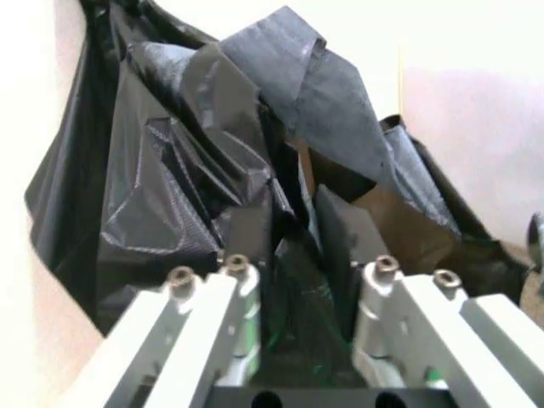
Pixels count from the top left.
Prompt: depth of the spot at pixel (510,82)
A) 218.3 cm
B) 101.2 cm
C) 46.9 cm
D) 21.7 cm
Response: C

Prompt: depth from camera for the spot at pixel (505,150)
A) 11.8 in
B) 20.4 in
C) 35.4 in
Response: B

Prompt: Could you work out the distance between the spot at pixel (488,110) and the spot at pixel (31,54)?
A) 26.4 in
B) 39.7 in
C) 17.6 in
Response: A

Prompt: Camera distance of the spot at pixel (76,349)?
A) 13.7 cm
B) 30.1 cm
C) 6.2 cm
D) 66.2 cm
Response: B

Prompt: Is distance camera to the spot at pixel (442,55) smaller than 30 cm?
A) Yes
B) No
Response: B

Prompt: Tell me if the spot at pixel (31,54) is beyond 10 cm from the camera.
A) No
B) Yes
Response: B

